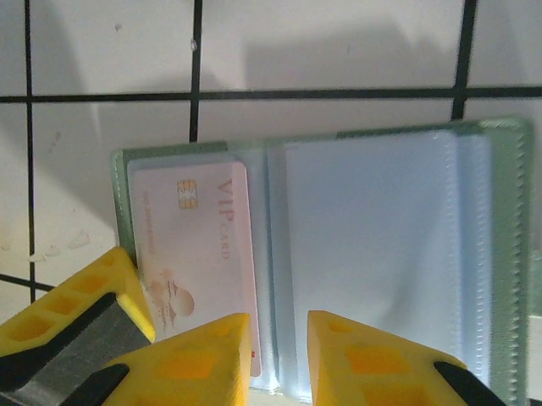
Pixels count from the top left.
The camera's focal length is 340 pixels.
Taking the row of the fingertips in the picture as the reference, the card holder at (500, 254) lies above it.
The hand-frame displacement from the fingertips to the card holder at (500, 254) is 7.2 cm right, 1.1 cm up and 2.1 cm forward.
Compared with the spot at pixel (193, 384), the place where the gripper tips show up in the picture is higher.
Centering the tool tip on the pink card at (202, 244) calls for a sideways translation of 3.0 cm left.
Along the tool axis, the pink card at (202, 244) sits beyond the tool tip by 4.9 cm.
